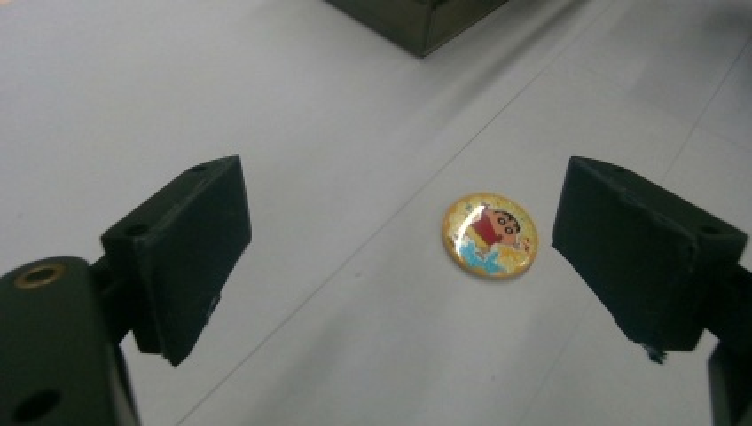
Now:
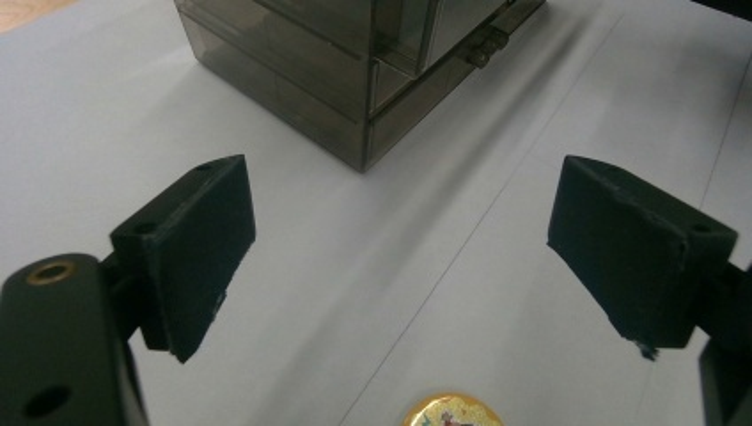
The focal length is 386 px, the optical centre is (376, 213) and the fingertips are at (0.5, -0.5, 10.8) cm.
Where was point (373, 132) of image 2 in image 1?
[435, 15]
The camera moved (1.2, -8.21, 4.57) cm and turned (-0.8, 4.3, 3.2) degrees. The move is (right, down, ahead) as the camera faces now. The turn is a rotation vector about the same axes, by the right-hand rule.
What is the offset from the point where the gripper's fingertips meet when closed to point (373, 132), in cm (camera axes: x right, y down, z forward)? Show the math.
In image 1: (435, 15)
Lens distortion: small
With the camera's turn undone = (435, 15) rotated by (0.8, -4.3, -3.2) degrees = (395, 7)
Shift in y = 7 - 132 = -125 px
Pixels from centre = 7 - 213 = -206 px
Depth = (focal length * move down - pixels from centre * move ahead) / shift = (386 * (-8.21) - (-206) * 4.57) / (-125) = (-3169.06 - (-941.42)) / (-125) = -2227.64 / (-125) = 17.8 cm
Right of the camera = (x - centre x) * depth / focal length = (373 - 376) * 17.8 / 386 = -0.1 cm
Down from the camera = (y - centre y) * depth / focal length = (132 - 213) * 17.8 / 386 = -3.7 cm
From the fingertips = (right, down, depth) - fingertips = (-0.1, -3.7, 17.8) - (0.5, -0.5, 10.8) = (-0.6, -3.2, 7.0) cm
Would closing now pinch that exact spot? no
